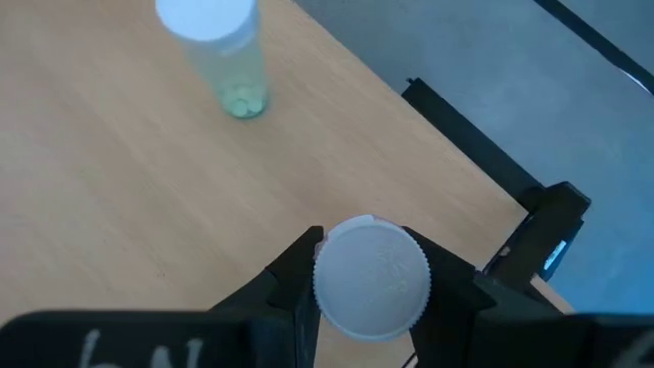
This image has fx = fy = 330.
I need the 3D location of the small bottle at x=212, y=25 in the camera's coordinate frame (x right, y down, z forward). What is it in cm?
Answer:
[-3.0, -4.1, 8.5]
